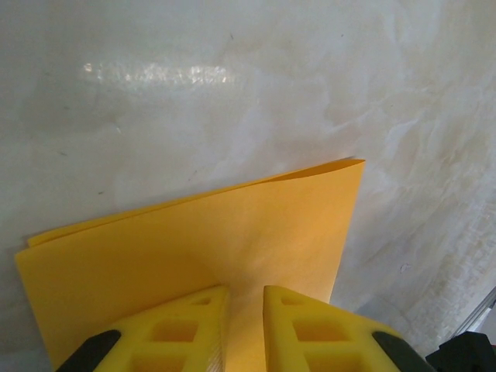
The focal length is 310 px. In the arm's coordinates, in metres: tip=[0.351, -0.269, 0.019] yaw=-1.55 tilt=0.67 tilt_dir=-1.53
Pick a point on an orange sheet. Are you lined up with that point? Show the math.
Orange sheet: at (274, 230)
Going straight down, the gripper lands at: (242, 296)
Error right in the picture: about 0.012 m
Error up in the picture: about 0.020 m
Picture right, in the arm's axes = (cos(yaw), sin(yaw)) = (cos(-1.55), sin(-1.55)) = (0.021, -1.000)
Picture up, in the arm's axes = (-sin(yaw), cos(yaw)) = (1.000, 0.021)
Move = error right * picture right + error up * picture up = 0.012 * (0.021, -1.000) + 0.020 * (1.000, 0.021) = (0.020, -0.012) m
New position = tip + move = (0.351, -0.269) + (0.020, -0.012) = (0.371, -0.281) m
Distance to move = sqrt(0.020^2 + (-0.012)^2) = 0.023 m
Lined up (within 0.02 m)? 0.023 >= 0.02, so no
